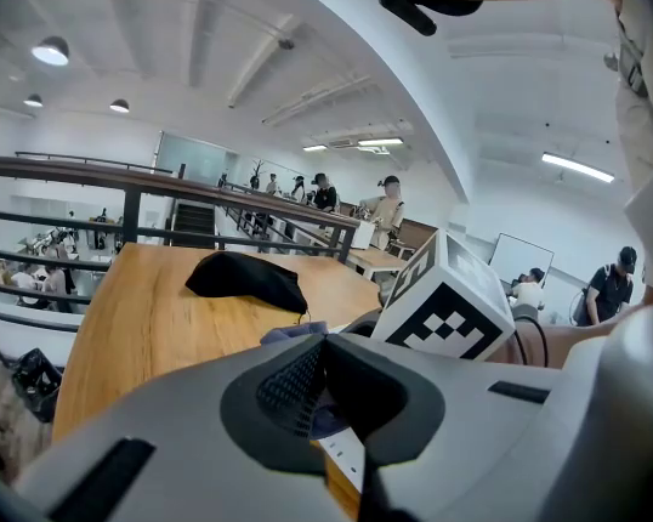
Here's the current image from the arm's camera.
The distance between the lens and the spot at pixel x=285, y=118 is 3.95 m.
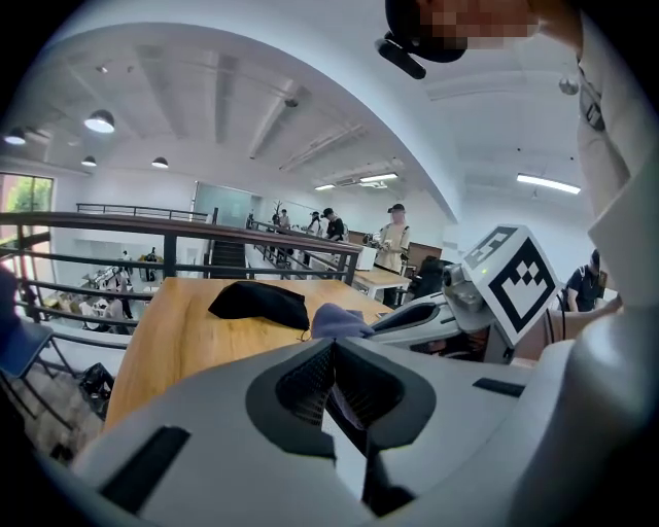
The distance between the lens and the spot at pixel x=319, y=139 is 3.26 m.
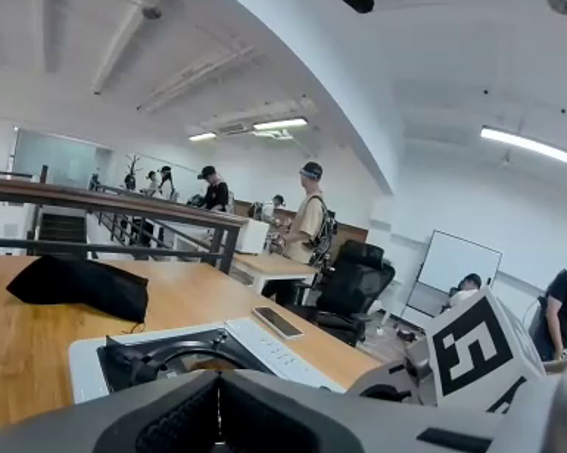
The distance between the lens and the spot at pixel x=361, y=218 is 4.36 m.
